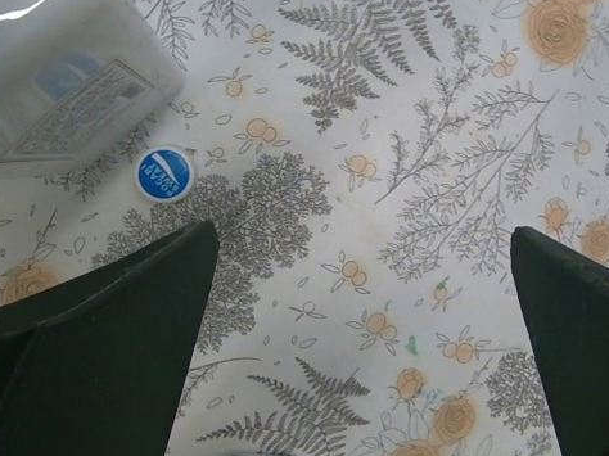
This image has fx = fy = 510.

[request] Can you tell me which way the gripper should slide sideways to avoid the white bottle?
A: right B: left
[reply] A
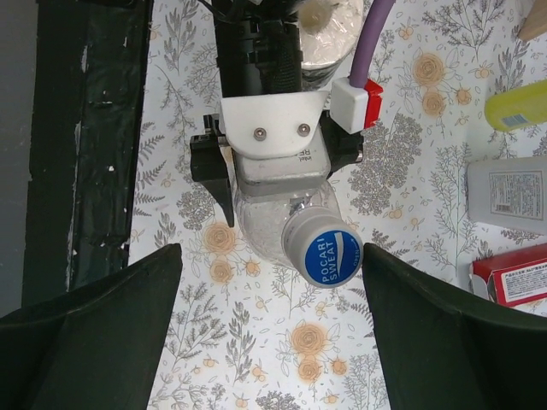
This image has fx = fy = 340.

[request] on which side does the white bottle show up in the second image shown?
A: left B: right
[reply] B
